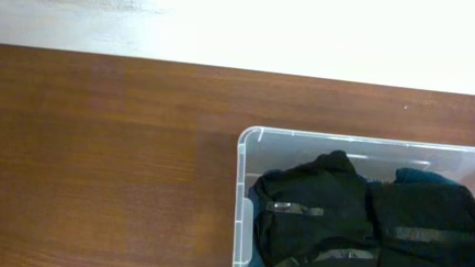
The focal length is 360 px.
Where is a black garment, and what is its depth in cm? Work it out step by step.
Location: (316, 242)
Edges: (255, 238), (366, 217)
Apparent span = √((366 − 255)² + (238 − 217)²) = 113 px
Real span ≈ 14.5 cm
Distance from the camera = focal length × real span / apparent span = 360 × 14.5 / 113 = 46.2 cm
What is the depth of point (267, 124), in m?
0.654
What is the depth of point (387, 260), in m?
0.432
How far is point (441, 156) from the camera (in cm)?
51.8
